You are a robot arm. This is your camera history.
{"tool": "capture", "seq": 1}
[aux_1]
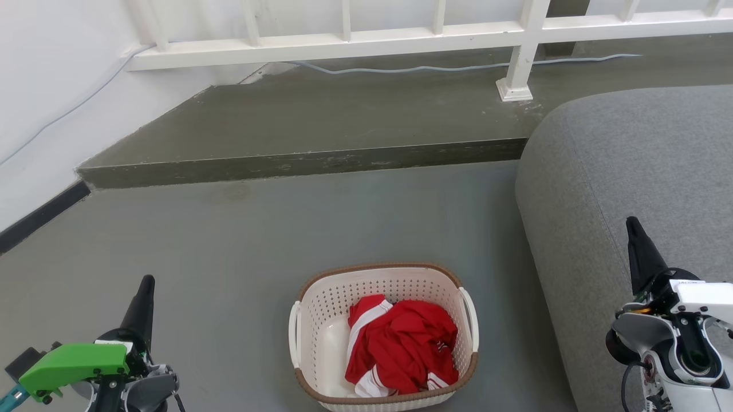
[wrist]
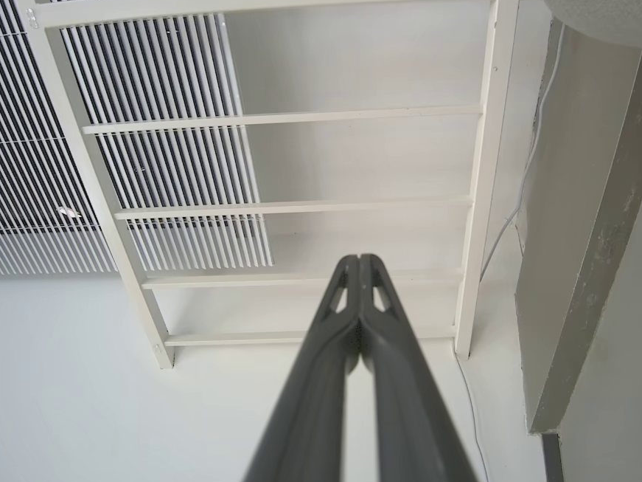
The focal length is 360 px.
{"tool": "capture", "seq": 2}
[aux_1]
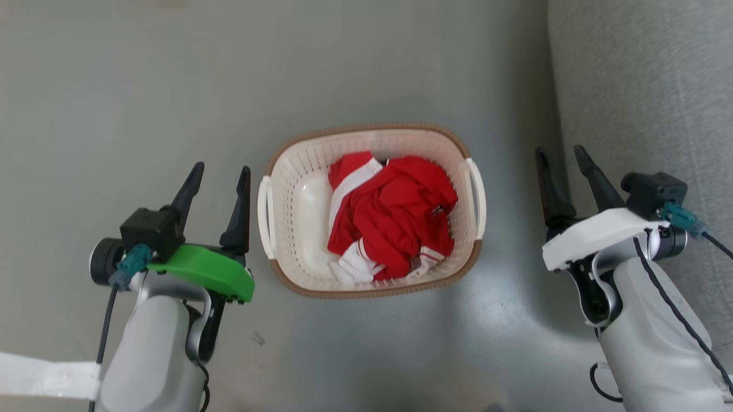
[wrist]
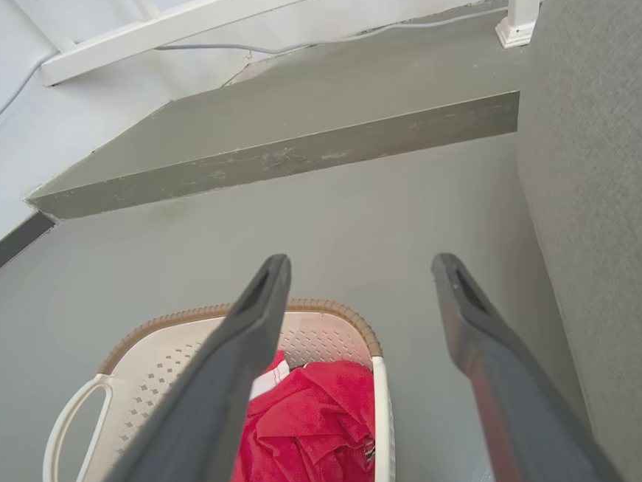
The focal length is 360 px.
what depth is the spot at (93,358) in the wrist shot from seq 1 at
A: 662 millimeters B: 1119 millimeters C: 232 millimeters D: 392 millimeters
B: 1119 millimeters

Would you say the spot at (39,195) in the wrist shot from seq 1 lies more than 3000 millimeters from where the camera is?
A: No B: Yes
A: No

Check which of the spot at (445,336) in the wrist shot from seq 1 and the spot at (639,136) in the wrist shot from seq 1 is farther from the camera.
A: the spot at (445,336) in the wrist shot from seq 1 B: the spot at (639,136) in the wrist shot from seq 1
A: the spot at (445,336) in the wrist shot from seq 1

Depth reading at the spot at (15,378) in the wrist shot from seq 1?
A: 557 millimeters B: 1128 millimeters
B: 1128 millimeters

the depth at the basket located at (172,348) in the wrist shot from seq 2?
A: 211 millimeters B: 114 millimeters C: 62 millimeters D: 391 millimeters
D: 391 millimeters

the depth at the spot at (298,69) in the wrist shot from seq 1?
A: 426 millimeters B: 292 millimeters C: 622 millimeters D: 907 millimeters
D: 907 millimeters

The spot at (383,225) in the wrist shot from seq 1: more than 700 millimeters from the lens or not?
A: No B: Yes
B: Yes

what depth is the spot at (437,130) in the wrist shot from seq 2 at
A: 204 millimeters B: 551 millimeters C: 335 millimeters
B: 551 millimeters

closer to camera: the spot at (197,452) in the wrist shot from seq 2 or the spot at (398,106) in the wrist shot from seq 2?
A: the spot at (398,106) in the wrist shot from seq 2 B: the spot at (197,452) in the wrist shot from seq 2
B: the spot at (197,452) in the wrist shot from seq 2

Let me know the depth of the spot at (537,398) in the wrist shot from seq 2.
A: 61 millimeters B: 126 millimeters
A: 61 millimeters

